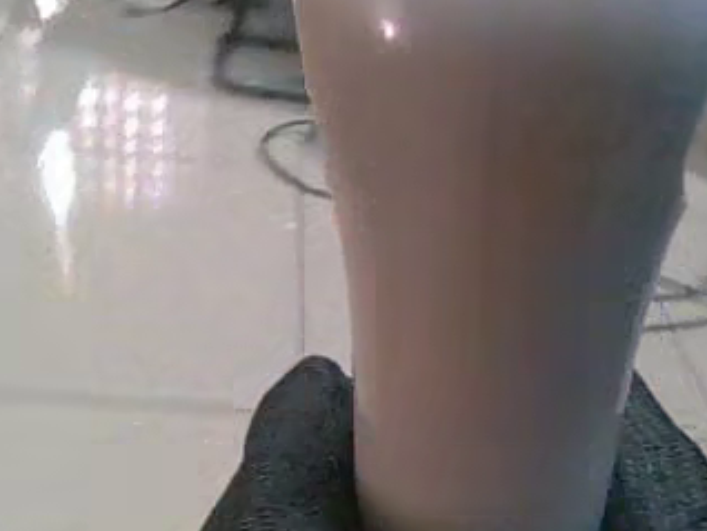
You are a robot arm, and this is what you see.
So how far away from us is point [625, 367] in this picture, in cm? 6.0 cm.
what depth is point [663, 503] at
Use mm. 64 mm.
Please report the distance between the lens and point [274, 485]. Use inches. 2.5 in.
